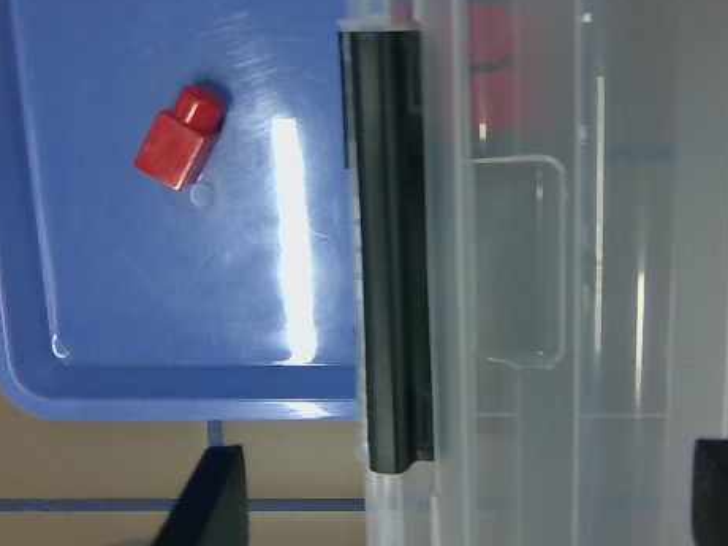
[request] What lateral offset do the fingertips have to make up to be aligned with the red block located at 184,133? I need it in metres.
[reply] Left by 0.14 metres
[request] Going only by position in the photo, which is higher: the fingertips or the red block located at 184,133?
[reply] The red block located at 184,133
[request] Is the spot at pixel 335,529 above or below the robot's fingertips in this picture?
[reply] Below
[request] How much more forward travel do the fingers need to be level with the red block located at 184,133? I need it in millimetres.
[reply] 265 millimetres
